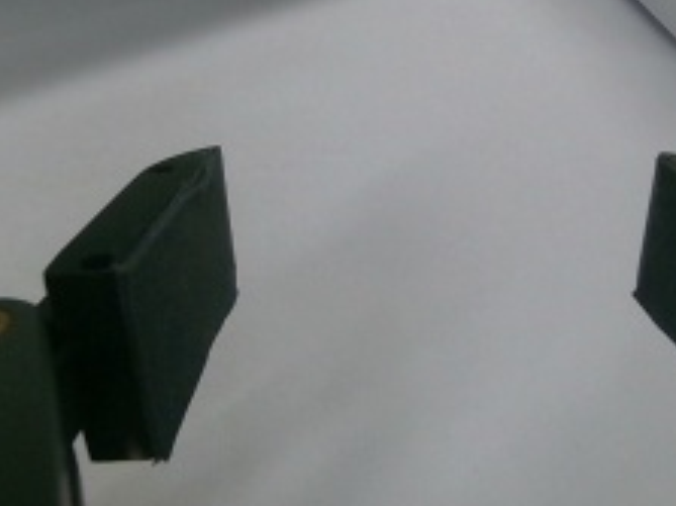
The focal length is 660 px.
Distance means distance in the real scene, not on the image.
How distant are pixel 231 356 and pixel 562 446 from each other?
0.085 m

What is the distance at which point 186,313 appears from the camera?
0.298 ft

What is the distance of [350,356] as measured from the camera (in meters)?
0.165

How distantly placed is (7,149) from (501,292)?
0.442 feet

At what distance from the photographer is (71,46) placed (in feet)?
0.626

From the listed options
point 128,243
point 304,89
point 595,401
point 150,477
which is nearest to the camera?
point 128,243

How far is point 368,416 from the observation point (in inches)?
6.27

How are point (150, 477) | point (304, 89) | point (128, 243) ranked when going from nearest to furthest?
point (128, 243) < point (150, 477) < point (304, 89)

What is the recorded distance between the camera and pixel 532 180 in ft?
0.659

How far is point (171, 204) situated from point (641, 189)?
0.561 feet

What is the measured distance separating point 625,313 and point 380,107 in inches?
3.76

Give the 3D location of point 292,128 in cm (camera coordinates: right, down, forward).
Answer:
(-1.3, -3.6, 19.2)

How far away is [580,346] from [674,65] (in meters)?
0.132

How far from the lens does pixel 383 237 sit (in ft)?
0.596

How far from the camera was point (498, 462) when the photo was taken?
0.525ft

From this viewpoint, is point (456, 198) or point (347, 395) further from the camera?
point (456, 198)

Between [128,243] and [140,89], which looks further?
[140,89]

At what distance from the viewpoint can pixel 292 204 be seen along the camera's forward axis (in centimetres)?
18.1

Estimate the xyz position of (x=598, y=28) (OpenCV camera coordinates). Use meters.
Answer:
(0.100, -0.086, 0.239)

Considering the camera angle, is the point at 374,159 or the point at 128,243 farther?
the point at 374,159

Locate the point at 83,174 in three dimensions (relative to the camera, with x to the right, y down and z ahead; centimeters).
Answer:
(-6.5, -2.0, 17.4)

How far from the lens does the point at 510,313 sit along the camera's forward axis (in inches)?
7.03

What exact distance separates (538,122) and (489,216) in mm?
44
